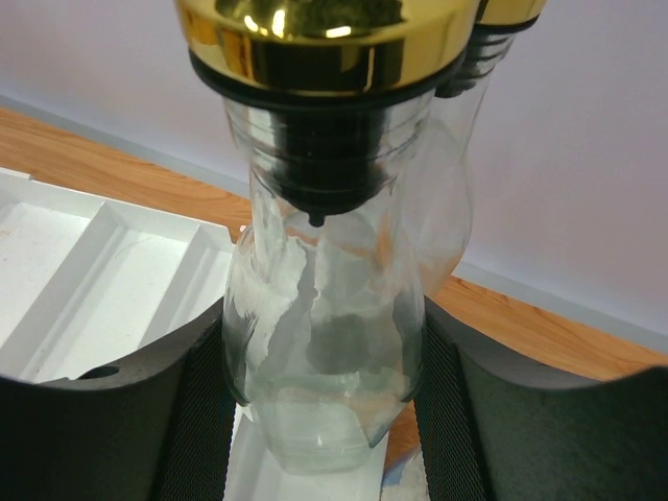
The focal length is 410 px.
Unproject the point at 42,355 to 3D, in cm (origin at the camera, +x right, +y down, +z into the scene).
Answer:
(-20.1, 7.5, 27.9)

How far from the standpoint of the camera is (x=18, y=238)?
12.93 inches

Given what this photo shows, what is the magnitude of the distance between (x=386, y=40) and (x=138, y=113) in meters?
0.406

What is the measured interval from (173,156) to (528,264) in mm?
359

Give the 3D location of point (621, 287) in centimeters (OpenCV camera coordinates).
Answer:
(24.7, 3.3, 33.7)

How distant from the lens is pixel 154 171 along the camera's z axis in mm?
391

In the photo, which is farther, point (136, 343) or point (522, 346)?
point (522, 346)

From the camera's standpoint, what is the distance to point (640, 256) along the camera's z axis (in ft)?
1.003

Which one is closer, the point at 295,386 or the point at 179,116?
the point at 295,386

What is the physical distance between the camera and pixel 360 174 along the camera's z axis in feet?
0.201

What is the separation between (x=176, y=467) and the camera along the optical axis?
0.082 metres

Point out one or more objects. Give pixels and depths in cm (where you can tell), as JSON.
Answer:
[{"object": "white divided plastic tray", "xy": [99, 273], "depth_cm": 31.8}, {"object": "tall clear glass bottle", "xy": [325, 313]}]

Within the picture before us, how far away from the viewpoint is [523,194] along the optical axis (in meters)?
0.301

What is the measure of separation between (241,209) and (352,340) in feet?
0.992

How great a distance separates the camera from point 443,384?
0.104 metres

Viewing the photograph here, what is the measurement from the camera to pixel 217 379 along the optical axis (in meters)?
0.110

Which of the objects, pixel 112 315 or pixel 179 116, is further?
pixel 179 116
